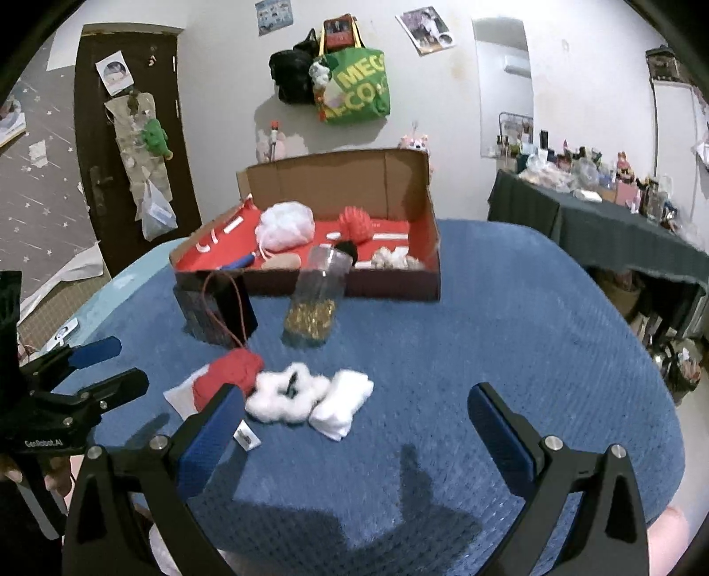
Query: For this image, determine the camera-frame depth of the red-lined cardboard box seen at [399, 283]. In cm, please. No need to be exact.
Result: 27 cm
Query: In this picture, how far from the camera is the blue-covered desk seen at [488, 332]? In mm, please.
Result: 233 mm
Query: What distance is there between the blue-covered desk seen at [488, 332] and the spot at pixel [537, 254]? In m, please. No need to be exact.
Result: 0.23 m
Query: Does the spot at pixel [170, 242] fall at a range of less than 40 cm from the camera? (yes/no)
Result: no
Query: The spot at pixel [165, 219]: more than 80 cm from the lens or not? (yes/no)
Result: yes
